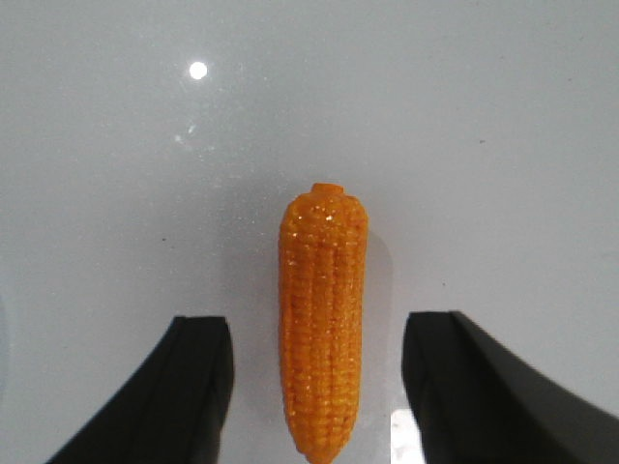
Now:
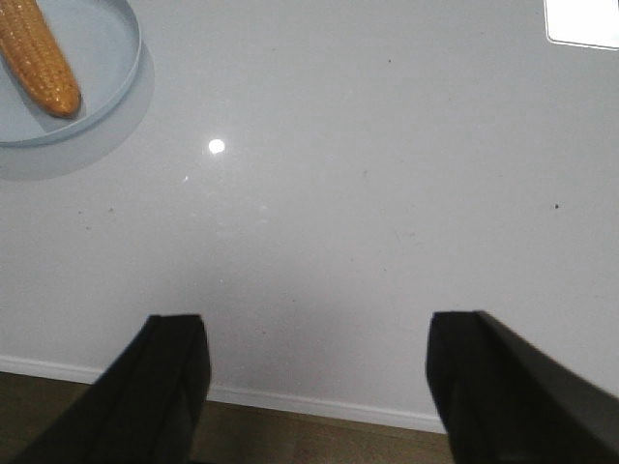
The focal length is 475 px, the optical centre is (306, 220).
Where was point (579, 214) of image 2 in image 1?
out of view
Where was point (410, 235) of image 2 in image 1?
out of view
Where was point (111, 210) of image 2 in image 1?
out of view
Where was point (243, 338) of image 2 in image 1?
out of view
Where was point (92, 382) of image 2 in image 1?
out of view
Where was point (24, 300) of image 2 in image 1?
out of view
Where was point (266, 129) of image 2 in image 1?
hidden
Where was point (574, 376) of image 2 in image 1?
on the gripper
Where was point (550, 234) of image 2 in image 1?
out of view
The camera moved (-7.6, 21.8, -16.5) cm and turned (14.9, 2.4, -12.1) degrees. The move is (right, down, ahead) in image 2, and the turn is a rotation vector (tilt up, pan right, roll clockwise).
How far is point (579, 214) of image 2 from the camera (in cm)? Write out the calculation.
Same point in image 1: out of view, so can't triangulate
Depth ≈ 36.9 cm
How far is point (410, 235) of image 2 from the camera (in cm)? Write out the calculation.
Same point in image 1: out of view, so can't triangulate
Depth ≈ 35.9 cm
